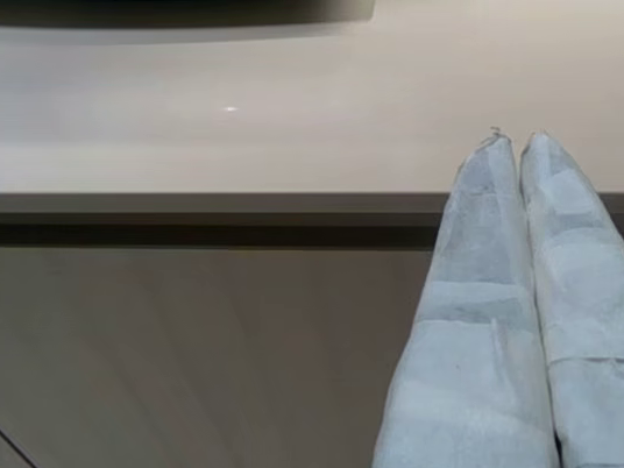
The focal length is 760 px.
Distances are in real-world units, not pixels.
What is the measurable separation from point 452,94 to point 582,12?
110 millimetres

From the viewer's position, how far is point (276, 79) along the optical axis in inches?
16.44

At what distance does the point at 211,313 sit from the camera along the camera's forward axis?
43.3cm

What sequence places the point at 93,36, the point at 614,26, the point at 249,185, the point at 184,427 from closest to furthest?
the point at 249,185, the point at 614,26, the point at 93,36, the point at 184,427

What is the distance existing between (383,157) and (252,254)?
0.081 meters

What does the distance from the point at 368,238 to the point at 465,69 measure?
0.365 feet

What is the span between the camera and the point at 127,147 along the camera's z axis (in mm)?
397

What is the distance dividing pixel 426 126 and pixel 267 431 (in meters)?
0.262

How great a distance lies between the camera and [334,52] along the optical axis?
1.403ft

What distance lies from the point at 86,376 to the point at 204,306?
0.404ft

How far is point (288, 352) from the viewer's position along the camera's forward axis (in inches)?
17.85

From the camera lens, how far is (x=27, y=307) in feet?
1.492

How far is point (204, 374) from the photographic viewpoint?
0.487 m

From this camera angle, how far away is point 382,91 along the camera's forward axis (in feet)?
1.312

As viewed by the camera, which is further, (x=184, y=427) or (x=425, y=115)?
(x=184, y=427)

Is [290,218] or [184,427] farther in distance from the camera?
[184,427]

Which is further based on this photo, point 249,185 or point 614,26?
point 614,26

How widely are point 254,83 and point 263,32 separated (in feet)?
0.158

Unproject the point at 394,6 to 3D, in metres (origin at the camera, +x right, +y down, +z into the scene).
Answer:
(0.050, -0.138, 0.451)

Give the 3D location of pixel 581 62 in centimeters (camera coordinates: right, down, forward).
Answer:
(14.7, -9.5, 39.3)

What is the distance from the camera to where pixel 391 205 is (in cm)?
35.3

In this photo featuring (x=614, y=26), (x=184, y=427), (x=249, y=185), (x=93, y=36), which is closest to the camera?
(x=249, y=185)

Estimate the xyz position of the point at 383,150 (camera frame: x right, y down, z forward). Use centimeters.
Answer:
(3.6, -4.1, 36.9)
